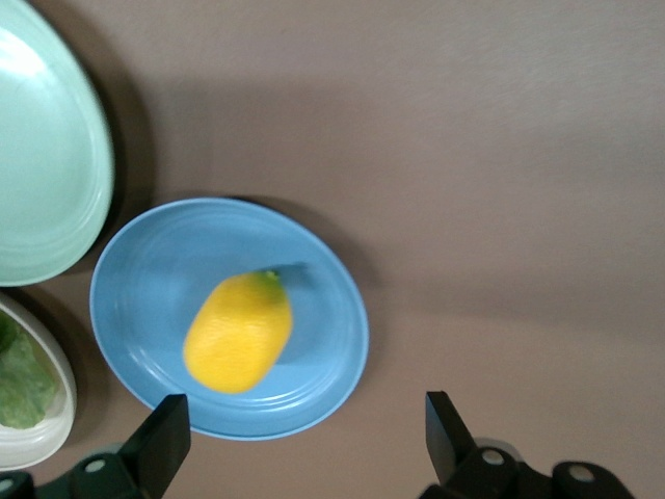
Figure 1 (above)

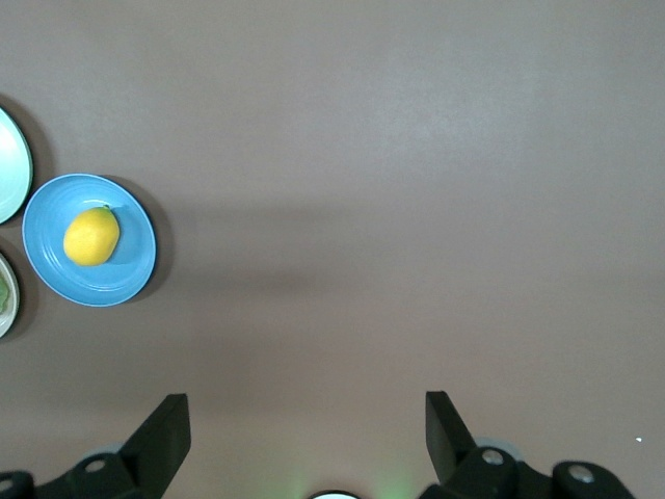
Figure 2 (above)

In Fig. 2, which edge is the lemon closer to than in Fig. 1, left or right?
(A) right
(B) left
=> (B)
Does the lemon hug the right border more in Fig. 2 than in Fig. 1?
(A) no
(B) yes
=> (A)
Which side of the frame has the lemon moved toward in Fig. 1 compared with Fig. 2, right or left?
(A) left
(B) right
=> (B)
